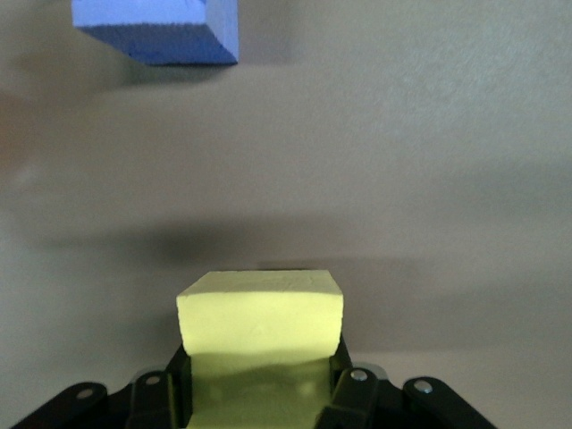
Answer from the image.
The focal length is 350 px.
**Question:** Given the yellow foam cube located at (261, 323) and the surface at (288, 124), return the one closer to the camera. Return JSON.
**Answer:** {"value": "yellow foam cube located at (261, 323)"}

**Question:** From the camera's viewpoint, is the surface at (239, 14) closer in than the surface at (167, 294)? Return JSON.
**Answer:** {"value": true}

**Question:** So how far away from us is the surface at (522, 138) in this picture? [m] Return JSON.
**Answer:** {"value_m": 0.185}

